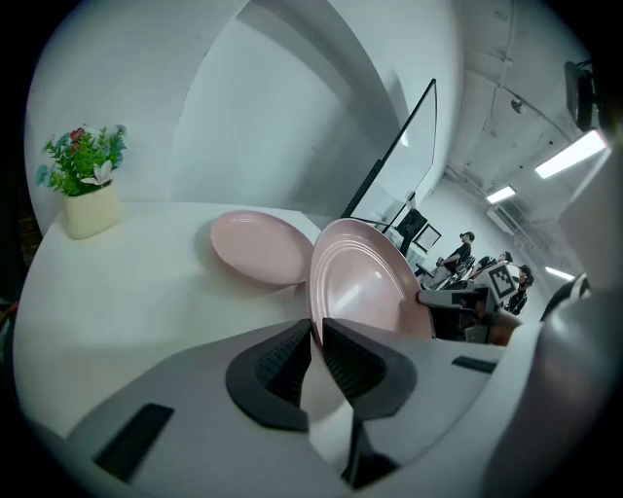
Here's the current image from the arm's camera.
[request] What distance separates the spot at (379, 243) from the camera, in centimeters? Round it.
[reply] 21 centimeters from the camera.
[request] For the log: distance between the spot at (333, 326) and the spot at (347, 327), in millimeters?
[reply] About 10 millimeters.
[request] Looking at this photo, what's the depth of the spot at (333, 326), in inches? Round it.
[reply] It's roughly 4 inches from the lens.
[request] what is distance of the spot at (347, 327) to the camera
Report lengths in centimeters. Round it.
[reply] Looks like 9 centimeters.
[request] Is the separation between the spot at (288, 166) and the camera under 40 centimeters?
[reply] no
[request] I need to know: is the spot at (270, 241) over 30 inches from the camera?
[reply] no
